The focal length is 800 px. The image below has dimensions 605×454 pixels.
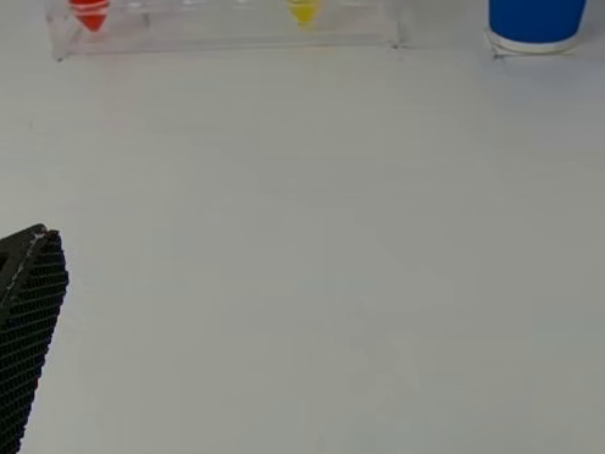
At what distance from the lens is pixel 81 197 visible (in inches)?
16.06

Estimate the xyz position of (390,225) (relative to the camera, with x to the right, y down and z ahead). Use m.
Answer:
(0.042, 0.000, 0.378)

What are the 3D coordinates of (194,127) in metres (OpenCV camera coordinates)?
(-0.062, -0.057, 0.464)

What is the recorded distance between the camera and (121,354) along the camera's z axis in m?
0.31

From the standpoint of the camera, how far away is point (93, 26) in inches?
21.95

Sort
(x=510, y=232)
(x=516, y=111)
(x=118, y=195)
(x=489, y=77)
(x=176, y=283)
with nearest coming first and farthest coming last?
(x=176, y=283) < (x=510, y=232) < (x=118, y=195) < (x=516, y=111) < (x=489, y=77)

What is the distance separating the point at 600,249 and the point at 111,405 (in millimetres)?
222

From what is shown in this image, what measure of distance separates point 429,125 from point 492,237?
0.11 m

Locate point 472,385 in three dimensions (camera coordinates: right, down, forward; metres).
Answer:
(0.063, 0.059, 0.291)

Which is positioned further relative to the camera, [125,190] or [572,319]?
[125,190]

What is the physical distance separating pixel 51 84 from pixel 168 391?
0.29 metres

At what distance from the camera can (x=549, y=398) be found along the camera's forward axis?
28.3cm

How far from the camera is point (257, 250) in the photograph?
36.5 cm

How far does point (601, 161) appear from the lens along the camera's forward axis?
41.7 centimetres

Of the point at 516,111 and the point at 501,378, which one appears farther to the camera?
the point at 516,111

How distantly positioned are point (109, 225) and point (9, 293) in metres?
0.29

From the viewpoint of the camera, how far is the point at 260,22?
55.6 centimetres

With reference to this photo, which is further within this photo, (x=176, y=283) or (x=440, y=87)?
(x=440, y=87)

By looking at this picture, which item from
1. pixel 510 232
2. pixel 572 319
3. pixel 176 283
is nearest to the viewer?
pixel 572 319

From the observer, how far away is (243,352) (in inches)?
12.20

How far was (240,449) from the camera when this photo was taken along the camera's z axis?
26.9 cm

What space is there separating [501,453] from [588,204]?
165mm

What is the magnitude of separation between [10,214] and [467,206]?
0.742 feet
